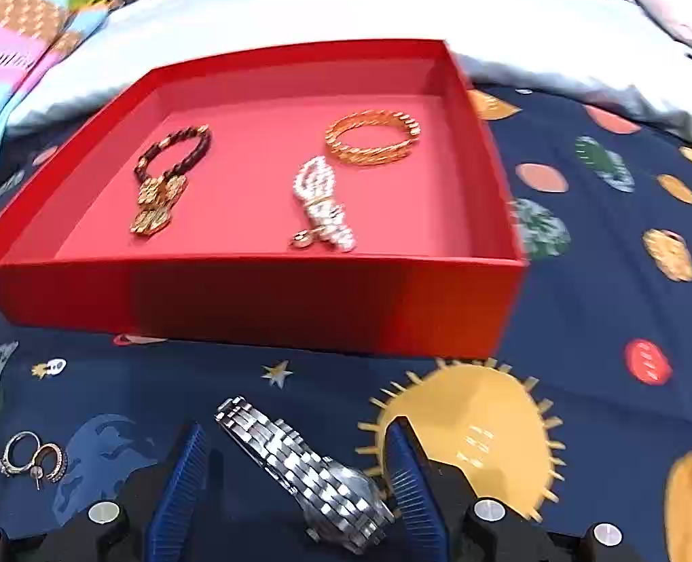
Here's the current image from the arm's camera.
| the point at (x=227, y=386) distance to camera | 0.146 metres |
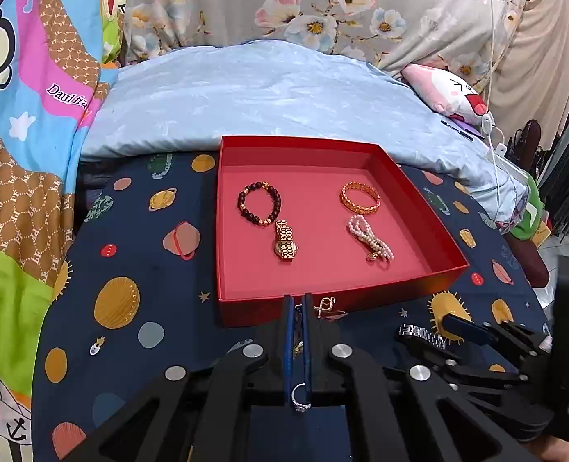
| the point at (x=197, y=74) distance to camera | 0.570 metres |
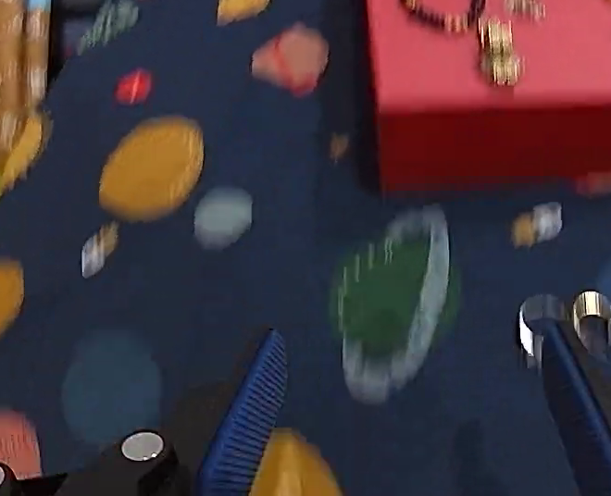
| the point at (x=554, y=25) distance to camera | 0.285 metres |
